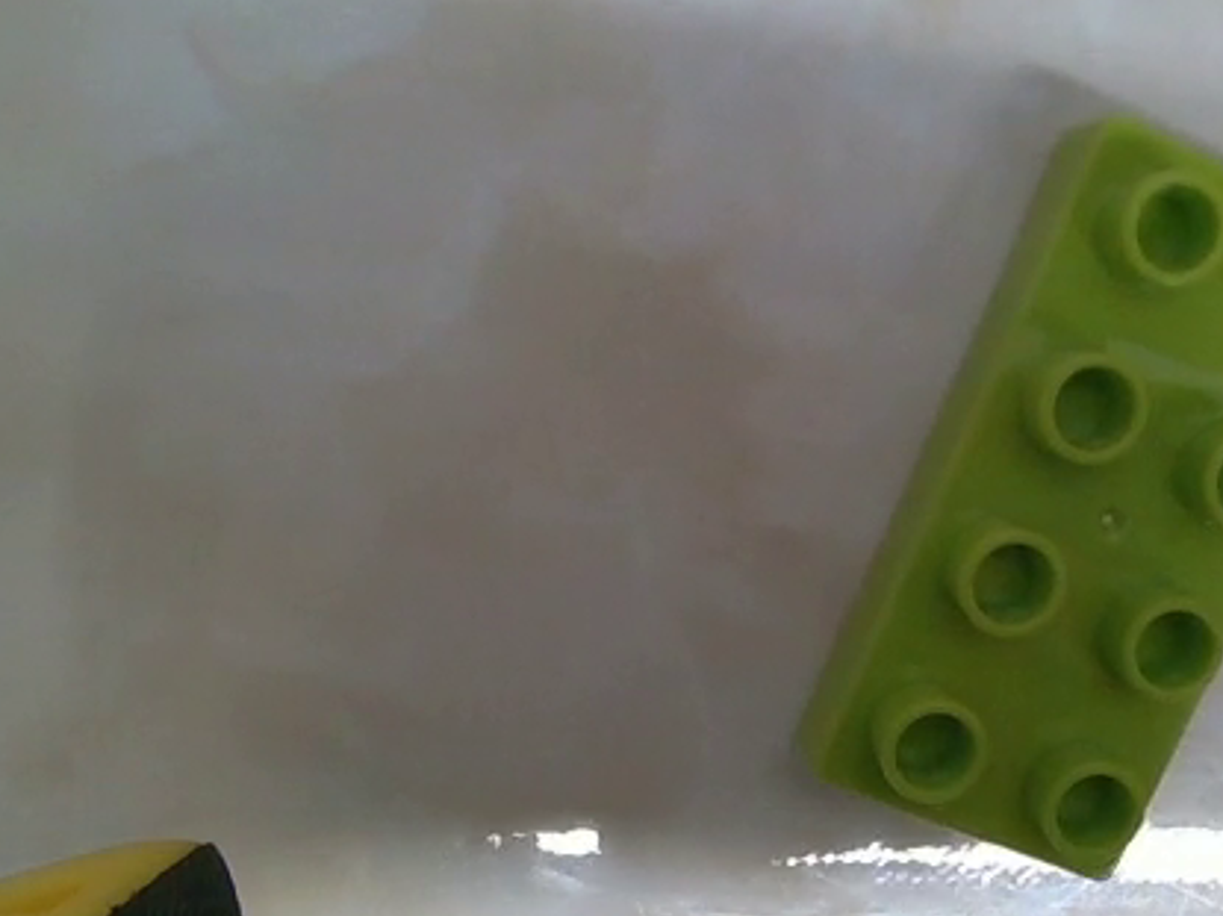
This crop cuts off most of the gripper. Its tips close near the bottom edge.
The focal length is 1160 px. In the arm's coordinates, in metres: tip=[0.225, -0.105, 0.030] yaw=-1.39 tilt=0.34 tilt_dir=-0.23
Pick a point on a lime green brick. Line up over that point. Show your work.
Lime green brick: pixel (1183, 322)
Spot straight below the gripper: (715, 807)
Error right in the picture ~ 0.039 m
Error up in the picture ~ 0.048 m
Picture right, in the arm's axes = (cos(yaw), sin(yaw)) = (cos(-1.39), sin(-1.39)) = (0.180, -0.984)
Picture up, in the arm's axes = (-sin(yaw), cos(yaw)) = (0.984, 0.180)
Move = error right * picture right + error up * picture up = 0.039 * (0.180, -0.984) + 0.048 * (0.984, 0.180) = (0.054, -0.030) m
Goal = tip + move = (0.225, -0.105) + (0.054, -0.030) = (0.279, -0.135) m
Length of the move = sqrt(0.054**2 + (-0.030)**2) = 0.062 m
Lined up before the move (within 0.02 m)? 0.062 >= 0.02, so no
